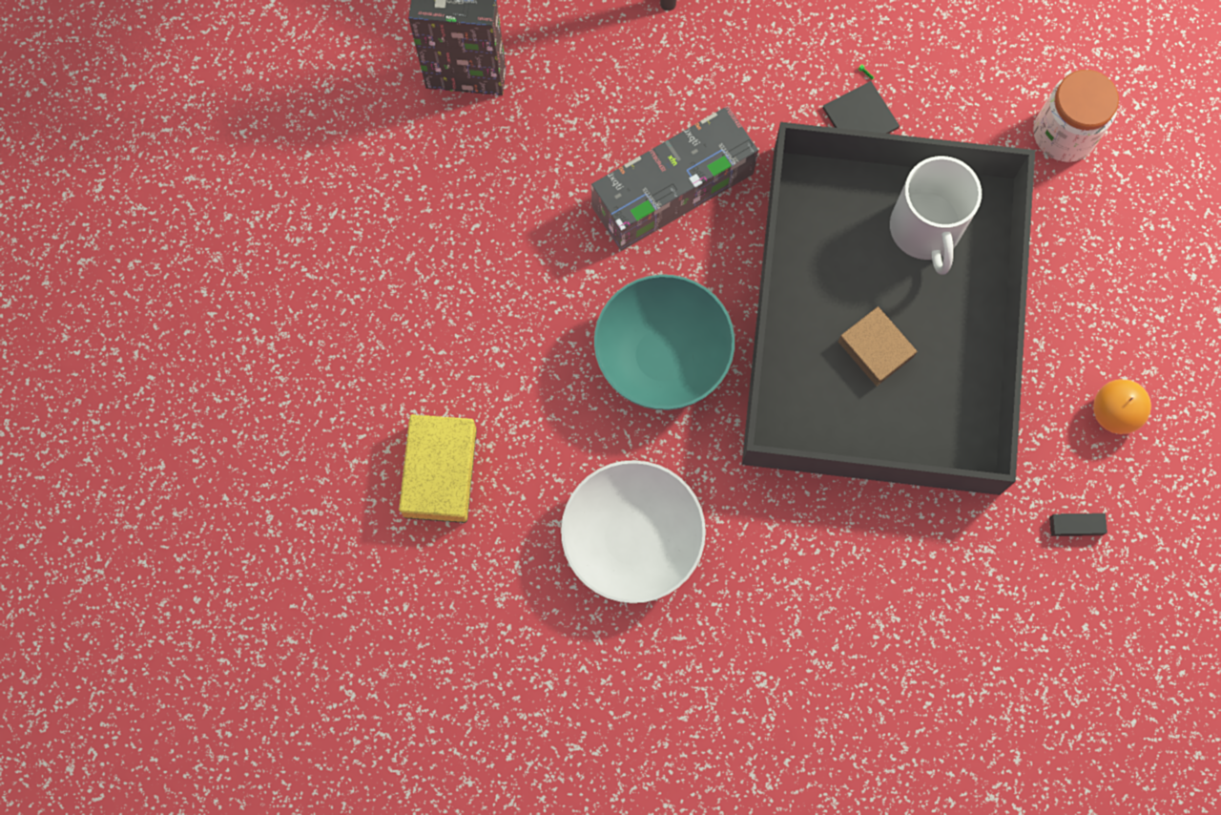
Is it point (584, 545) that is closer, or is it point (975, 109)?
point (584, 545)

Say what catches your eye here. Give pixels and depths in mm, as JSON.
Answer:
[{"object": "jar", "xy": [1076, 115], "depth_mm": 1877}, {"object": "tile", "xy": [861, 111], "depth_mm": 1980}]

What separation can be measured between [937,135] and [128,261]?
99.2 centimetres

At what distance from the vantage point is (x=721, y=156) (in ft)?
6.220

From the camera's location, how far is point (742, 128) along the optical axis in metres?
1.905

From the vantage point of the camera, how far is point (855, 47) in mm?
2012

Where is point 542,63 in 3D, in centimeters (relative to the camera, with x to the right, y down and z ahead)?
(-8.5, -42.6, 200.6)

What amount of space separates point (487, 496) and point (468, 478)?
4.1 centimetres

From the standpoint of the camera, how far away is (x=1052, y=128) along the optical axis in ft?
6.283

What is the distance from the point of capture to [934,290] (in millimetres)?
1928

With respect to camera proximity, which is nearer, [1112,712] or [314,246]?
[1112,712]

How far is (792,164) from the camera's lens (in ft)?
6.459

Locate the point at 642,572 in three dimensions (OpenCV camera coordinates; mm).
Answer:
(36, 187, 1840)

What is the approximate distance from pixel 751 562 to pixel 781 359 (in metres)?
0.244

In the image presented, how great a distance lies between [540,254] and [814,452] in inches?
16.29

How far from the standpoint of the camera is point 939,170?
1886mm

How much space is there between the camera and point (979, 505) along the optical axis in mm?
1865
